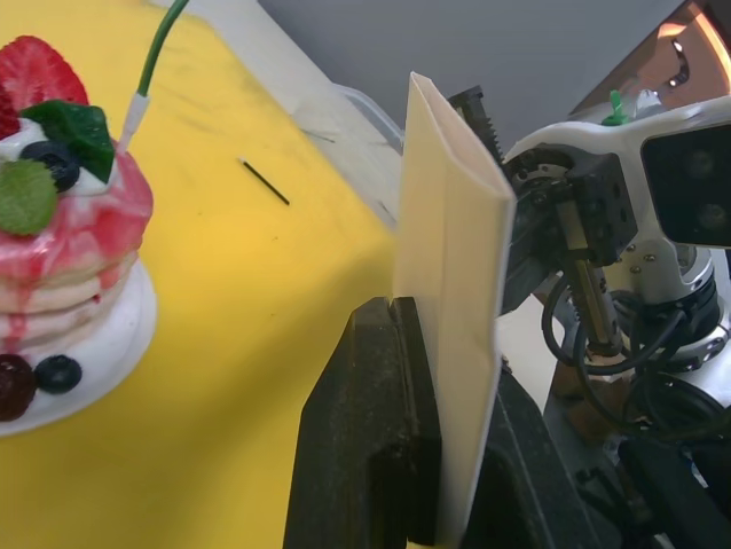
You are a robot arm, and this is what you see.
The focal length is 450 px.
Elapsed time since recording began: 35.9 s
Which object, the point at [313, 243] or the point at [29, 253], has more distance to the camera? -> the point at [313, 243]
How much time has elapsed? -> 35.9 seconds have elapsed since recording began.
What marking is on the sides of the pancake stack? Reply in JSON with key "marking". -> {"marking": "pink drips"}
How far do you reckon the point at [696, 238] is from the point at [626, 277]? -> 12.0 centimeters
Of the spot located at [264, 182] and the point at [629, 194], which has the smaller depth? -> the point at [629, 194]
Tell me the distance between the point at [313, 243] and the spot located at [264, 182]. -> 6.4 centimeters
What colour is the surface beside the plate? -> Bright yellow
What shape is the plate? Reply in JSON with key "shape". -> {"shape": "round"}
